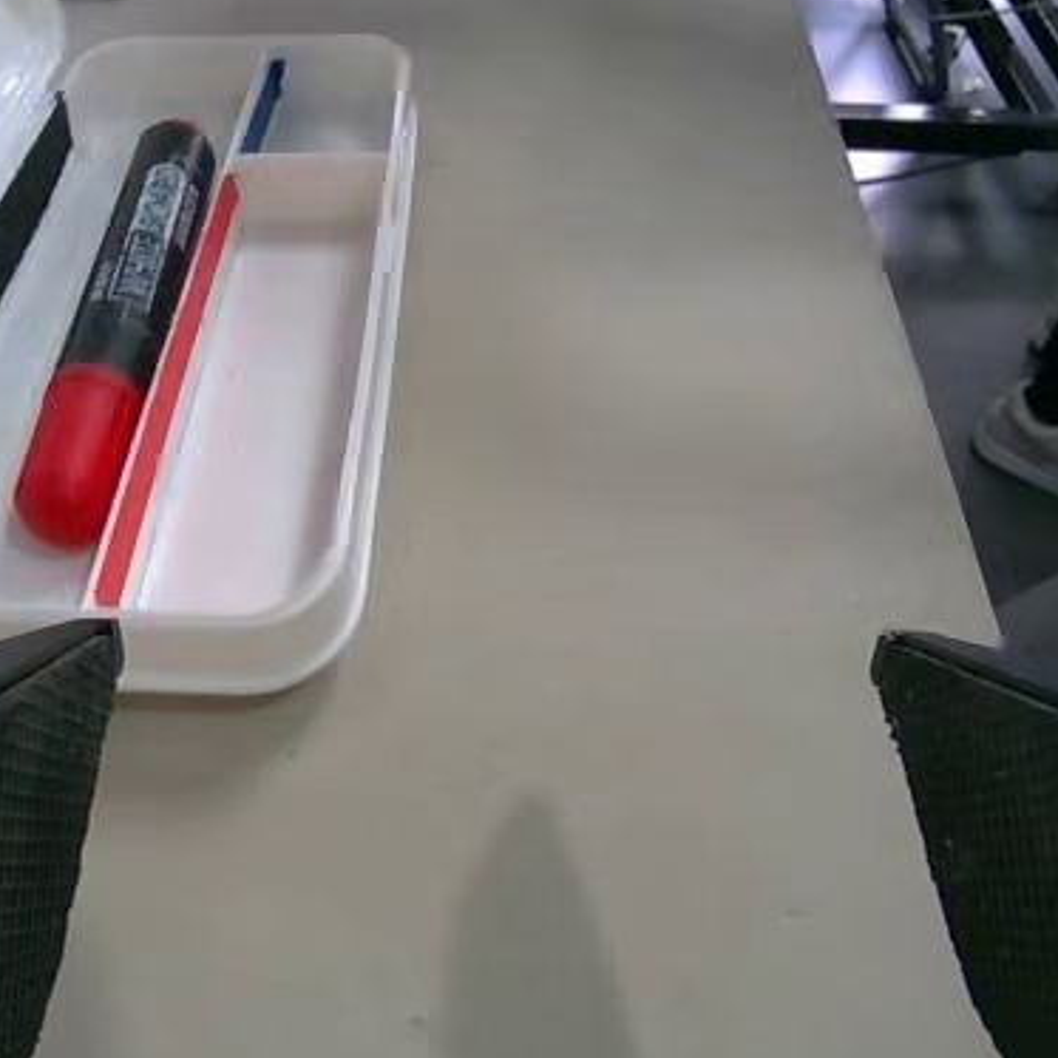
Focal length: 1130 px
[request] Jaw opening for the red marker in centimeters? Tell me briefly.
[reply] 1.6 cm or so.
